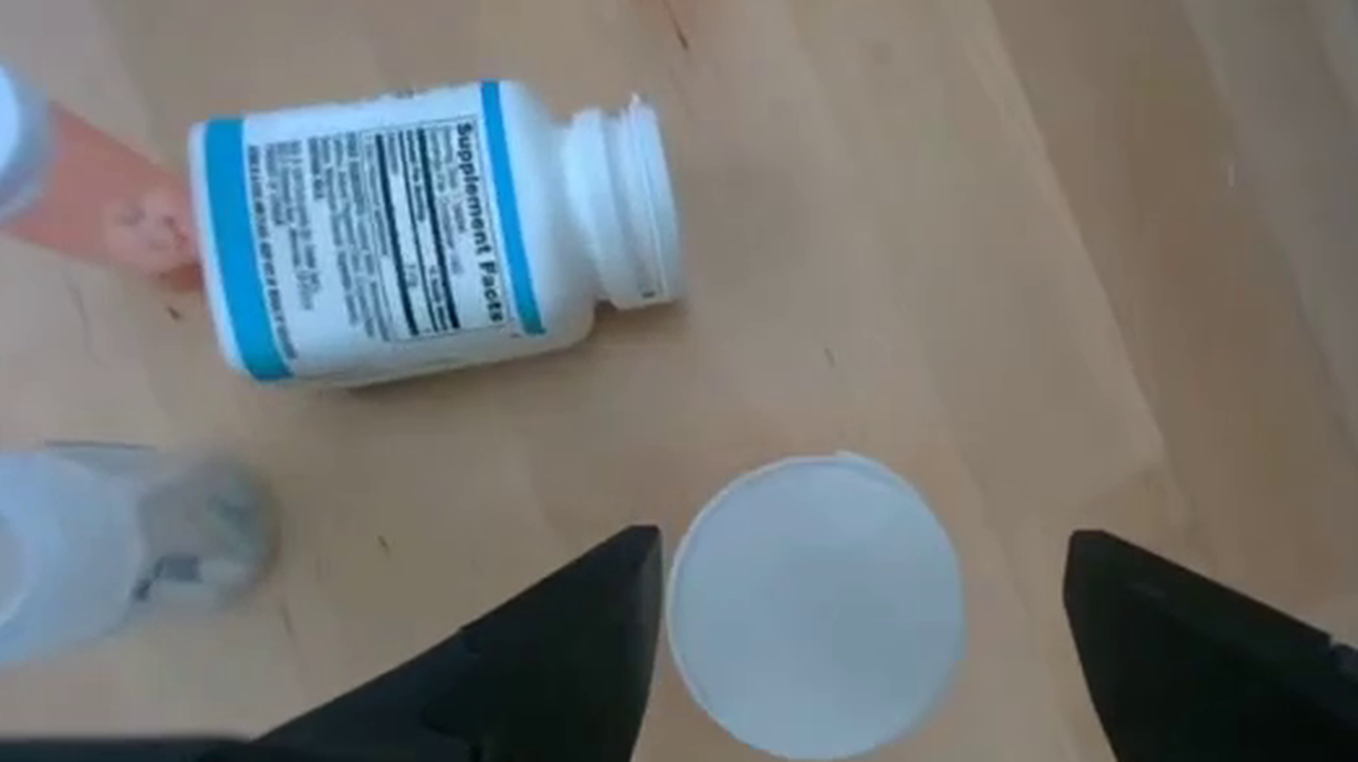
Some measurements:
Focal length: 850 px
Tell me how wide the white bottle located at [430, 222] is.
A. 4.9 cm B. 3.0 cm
A
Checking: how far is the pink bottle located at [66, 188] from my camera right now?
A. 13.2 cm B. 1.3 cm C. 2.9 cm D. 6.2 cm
A
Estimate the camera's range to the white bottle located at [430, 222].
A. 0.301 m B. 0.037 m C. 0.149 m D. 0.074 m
C
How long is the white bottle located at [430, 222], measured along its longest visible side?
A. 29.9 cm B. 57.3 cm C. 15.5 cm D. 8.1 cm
D
